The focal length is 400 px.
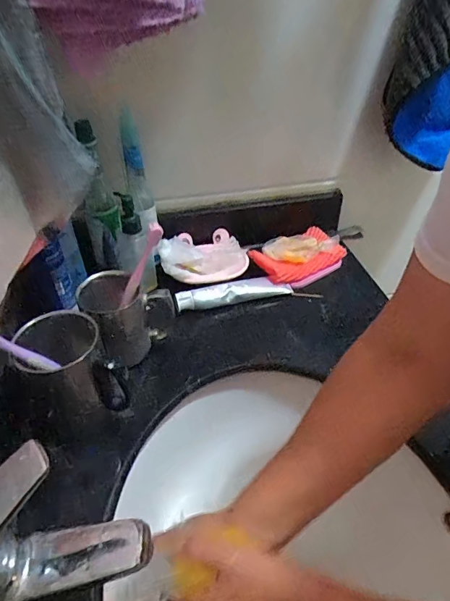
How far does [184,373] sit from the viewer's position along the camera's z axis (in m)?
0.518

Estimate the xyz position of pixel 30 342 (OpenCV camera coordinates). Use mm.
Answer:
(-207, 45, 429)

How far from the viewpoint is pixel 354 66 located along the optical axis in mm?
618

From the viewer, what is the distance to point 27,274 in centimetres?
49.9

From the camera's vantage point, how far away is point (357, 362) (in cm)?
35.3

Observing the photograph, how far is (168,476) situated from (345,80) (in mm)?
647

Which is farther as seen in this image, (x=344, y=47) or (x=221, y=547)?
(x=344, y=47)

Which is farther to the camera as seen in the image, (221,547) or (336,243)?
(336,243)

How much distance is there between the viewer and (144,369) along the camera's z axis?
50.9 cm

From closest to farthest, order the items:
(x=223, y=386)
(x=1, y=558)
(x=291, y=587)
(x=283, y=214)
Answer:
(x=1, y=558) → (x=291, y=587) → (x=223, y=386) → (x=283, y=214)

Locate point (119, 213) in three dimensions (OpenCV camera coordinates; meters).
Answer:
(-0.150, -0.123, 0.577)

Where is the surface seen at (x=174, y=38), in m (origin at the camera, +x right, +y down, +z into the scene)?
(-0.054, -0.281, 0.435)

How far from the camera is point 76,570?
282mm

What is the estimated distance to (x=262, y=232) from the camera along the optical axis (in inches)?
28.52

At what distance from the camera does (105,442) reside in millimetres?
463

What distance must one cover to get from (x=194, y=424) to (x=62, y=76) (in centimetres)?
44.0

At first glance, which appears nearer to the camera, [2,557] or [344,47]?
[2,557]

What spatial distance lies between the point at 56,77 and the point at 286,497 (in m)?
0.428

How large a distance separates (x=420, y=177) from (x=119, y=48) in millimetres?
595

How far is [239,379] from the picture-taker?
54.1 centimetres

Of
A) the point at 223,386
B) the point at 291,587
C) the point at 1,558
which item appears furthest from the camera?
the point at 223,386

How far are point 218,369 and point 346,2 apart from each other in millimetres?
524
